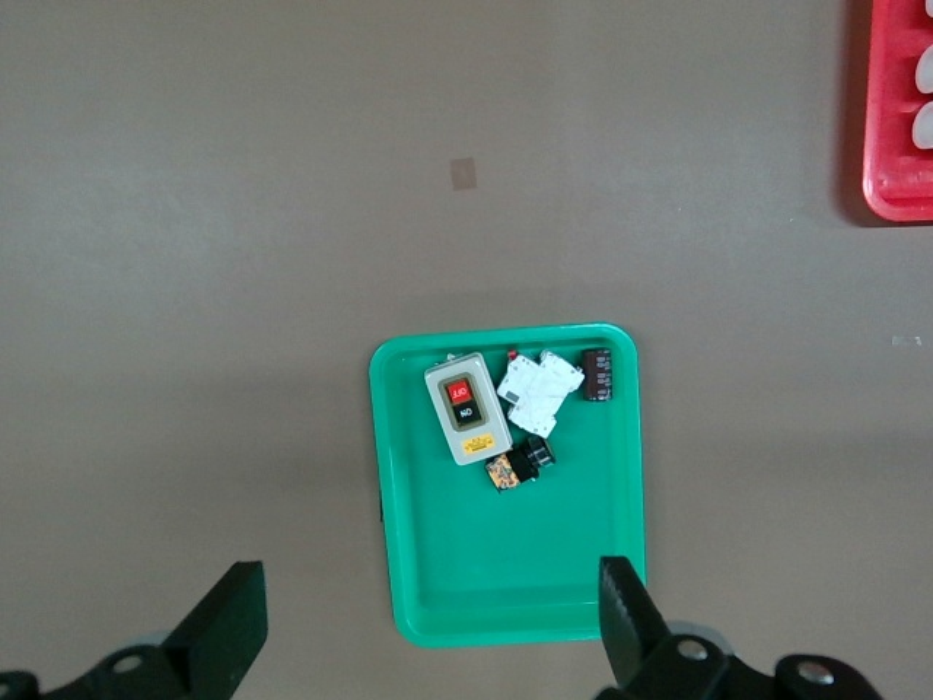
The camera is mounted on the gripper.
Looking through the camera, the green tray is about 61 centimetres away.
The green tray measures 26 centimetres across.
